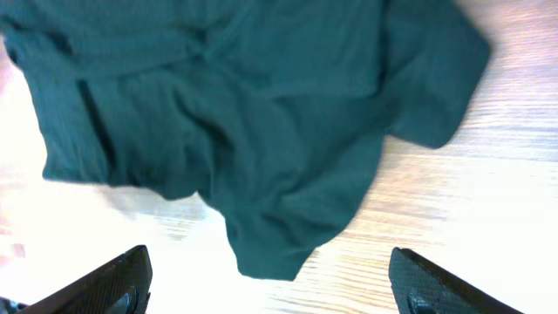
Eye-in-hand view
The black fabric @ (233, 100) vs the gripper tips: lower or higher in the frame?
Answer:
higher
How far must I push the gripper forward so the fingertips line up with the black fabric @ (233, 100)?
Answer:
10.3 inches
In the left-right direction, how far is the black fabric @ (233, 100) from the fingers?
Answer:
left by 2.1 inches
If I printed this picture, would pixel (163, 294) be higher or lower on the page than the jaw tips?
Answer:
lower
